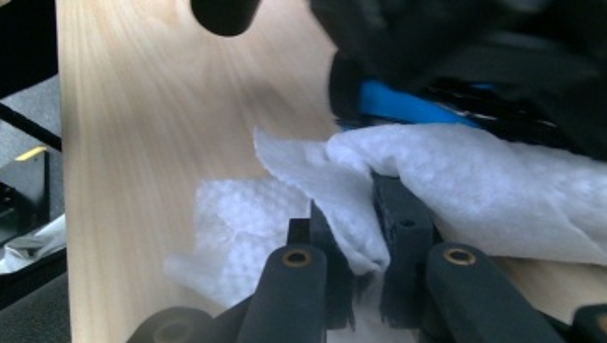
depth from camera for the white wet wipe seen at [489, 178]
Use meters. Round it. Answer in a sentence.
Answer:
From the viewpoint of this photo, the white wet wipe seen at [489, 178] is 0.08 meters away.
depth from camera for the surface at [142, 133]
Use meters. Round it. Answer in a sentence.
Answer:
From the viewpoint of this photo, the surface at [142, 133] is 0.17 meters away.
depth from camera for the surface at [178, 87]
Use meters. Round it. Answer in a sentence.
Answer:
From the viewpoint of this photo, the surface at [178, 87] is 0.18 meters away.
